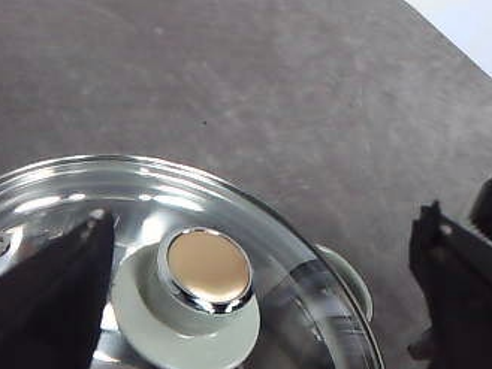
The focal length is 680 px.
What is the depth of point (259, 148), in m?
0.691
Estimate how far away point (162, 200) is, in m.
0.413
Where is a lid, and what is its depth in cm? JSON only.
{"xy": [29, 229], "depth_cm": 36.7}
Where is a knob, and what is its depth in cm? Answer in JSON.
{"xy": [208, 269], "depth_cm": 29.2}
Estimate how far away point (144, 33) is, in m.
0.767
